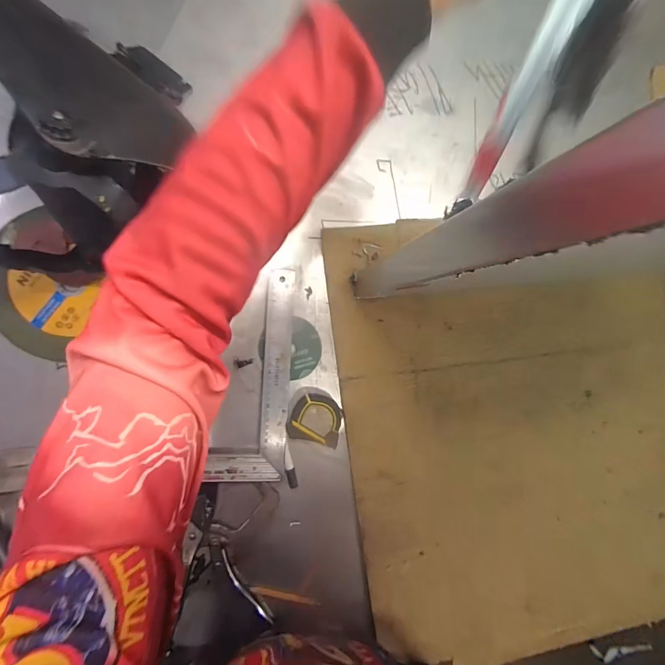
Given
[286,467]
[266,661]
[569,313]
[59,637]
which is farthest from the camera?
[569,313]

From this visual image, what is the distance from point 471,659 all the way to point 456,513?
0.755 ft

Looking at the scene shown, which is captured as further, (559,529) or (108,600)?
(559,529)

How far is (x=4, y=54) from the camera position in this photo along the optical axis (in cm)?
30.1

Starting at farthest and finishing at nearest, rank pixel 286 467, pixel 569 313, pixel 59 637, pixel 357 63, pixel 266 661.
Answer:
pixel 569 313 → pixel 286 467 → pixel 266 661 → pixel 357 63 → pixel 59 637

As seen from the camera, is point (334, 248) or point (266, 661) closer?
point (266, 661)

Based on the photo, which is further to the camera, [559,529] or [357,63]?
[559,529]

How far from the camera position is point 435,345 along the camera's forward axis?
587 mm

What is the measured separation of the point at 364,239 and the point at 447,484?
16.12 inches

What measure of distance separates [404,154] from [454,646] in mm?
780

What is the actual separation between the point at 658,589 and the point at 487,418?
40.7cm

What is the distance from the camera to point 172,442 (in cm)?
18.6

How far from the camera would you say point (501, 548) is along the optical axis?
23.46 inches

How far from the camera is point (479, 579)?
586 mm

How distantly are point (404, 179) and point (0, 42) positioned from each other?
478 millimetres

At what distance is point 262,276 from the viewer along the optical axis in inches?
20.93

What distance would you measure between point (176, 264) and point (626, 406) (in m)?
0.756

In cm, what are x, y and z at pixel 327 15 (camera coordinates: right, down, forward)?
(-0.2, -14.8, 17.1)

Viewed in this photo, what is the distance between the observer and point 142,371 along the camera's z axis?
186 mm

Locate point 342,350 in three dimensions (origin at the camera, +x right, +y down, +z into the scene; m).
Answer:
(0.016, 0.028, 0.566)

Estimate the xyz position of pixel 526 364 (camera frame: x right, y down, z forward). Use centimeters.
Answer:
(32.2, 5.4, 60.7)

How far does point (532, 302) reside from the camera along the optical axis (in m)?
0.594

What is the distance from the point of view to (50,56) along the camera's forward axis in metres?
0.324
